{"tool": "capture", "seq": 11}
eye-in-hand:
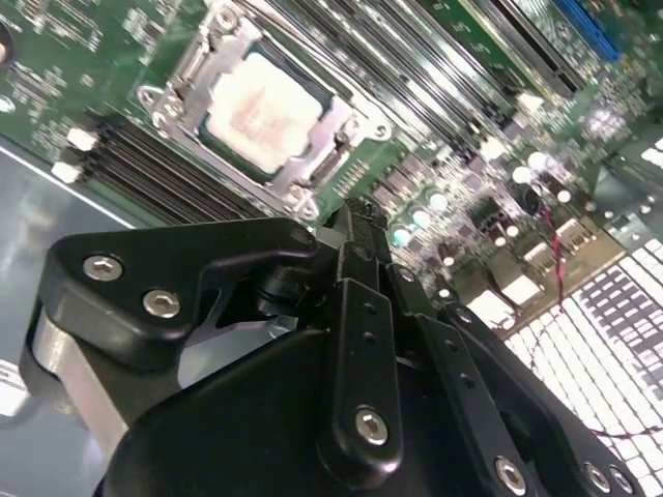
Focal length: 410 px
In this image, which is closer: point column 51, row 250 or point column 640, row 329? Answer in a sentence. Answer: It's point column 51, row 250.
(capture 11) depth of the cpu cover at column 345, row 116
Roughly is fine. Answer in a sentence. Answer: That's 186 millimetres.
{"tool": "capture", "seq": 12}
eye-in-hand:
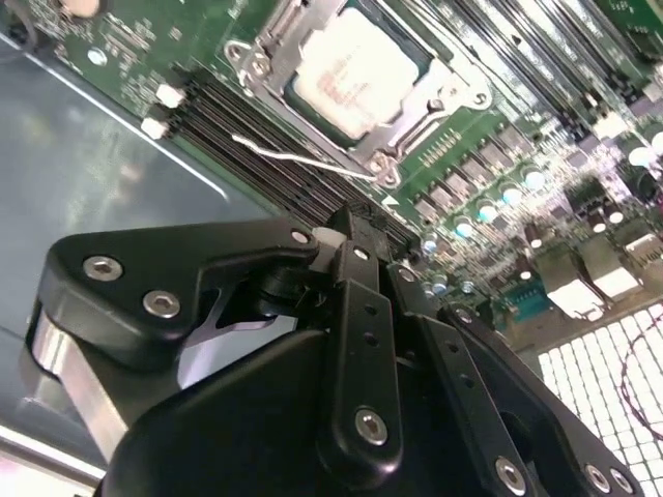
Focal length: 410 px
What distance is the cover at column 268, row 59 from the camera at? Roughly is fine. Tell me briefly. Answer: About 174 millimetres.
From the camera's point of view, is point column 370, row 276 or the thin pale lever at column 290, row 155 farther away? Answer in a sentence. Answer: The thin pale lever at column 290, row 155 is the farther one.
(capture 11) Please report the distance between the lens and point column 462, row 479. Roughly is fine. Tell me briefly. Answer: Maybe 65 millimetres.
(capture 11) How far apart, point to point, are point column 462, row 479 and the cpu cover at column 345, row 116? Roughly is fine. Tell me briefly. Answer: Best guess: 155 millimetres.
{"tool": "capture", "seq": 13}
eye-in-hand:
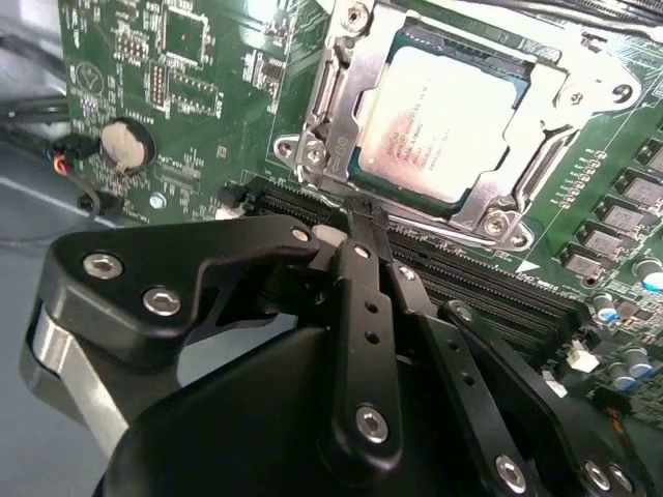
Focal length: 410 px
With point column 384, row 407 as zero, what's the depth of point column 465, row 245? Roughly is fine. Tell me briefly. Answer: 93 millimetres, approximately.
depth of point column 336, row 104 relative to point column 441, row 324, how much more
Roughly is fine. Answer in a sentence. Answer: Point column 336, row 104 sits 36 millimetres further back.
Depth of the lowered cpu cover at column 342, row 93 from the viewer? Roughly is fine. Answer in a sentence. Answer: Its depth is about 134 millimetres.
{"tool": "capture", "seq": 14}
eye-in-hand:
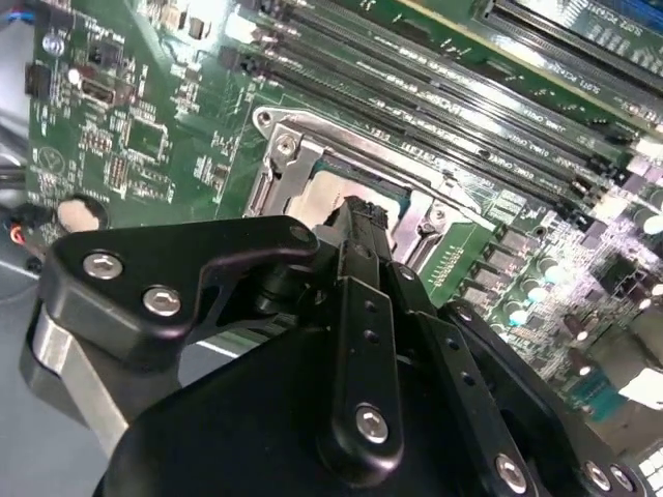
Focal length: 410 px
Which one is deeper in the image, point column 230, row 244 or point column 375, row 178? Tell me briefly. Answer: Looks like point column 375, row 178.
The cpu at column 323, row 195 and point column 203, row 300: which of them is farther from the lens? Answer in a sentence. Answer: The farther one is the cpu at column 323, row 195.
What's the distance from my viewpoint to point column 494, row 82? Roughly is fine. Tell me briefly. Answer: Estimated at 149 millimetres.
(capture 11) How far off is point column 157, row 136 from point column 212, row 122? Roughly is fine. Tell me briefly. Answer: 32 millimetres or so.
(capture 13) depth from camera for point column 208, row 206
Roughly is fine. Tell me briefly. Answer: Close to 181 millimetres.
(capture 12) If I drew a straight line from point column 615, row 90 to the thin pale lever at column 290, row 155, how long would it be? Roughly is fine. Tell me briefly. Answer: Around 140 millimetres.
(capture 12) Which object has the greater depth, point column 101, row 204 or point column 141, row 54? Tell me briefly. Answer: Probably point column 101, row 204.
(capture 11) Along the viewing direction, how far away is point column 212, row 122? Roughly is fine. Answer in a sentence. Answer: It's 187 millimetres away.
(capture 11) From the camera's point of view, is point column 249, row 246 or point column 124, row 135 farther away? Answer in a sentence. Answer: That's point column 124, row 135.
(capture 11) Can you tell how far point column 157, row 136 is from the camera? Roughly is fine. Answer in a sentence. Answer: The camera is 198 millimetres from point column 157, row 136.
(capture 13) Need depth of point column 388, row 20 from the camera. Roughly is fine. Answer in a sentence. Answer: I'd estimate 119 millimetres.
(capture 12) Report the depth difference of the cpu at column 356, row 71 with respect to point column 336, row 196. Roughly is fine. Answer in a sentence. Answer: My estimate is -49 millimetres.
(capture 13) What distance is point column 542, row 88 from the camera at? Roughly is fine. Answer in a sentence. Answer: It's 119 millimetres away.
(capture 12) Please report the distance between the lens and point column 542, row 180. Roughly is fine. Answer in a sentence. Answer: That's 186 millimetres.
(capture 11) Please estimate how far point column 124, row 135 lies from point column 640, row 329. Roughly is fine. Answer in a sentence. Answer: That's roughly 242 millimetres.
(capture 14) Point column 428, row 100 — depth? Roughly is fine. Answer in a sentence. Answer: It's 155 millimetres away.
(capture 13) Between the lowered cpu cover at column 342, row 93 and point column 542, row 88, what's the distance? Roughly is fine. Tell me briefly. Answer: Just about 60 millimetres.
